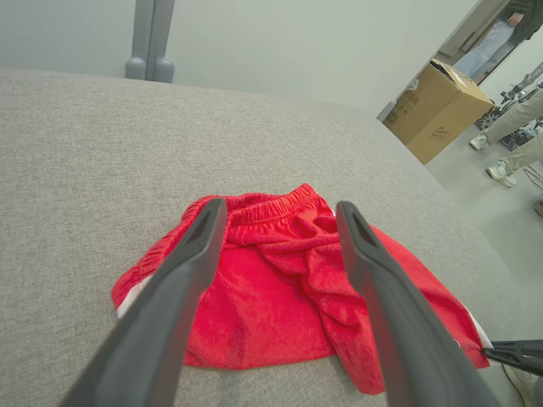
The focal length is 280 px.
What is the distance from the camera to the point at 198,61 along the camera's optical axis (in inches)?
24.24

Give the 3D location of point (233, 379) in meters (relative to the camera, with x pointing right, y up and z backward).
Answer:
(-0.023, -0.109, -0.171)

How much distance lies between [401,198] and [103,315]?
373 mm

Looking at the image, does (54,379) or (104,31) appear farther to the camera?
(104,31)

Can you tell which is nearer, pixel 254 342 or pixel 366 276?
pixel 366 276

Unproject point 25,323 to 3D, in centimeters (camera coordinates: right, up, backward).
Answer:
(-13.2, -6.4, -14.2)

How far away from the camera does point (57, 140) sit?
0.215 meters

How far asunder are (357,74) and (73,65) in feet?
2.518

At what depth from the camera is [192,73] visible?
630mm

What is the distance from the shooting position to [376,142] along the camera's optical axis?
481 mm

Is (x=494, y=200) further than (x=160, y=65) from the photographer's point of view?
Yes

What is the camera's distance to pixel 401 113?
1.169 metres

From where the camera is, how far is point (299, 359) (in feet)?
0.634

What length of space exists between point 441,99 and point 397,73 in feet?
0.732

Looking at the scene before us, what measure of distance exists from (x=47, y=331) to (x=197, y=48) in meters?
0.607

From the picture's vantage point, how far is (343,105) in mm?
544

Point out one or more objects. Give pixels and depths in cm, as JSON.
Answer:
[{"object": "cardboard box", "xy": [436, 113], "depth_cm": 104.3}]

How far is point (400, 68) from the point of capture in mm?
929
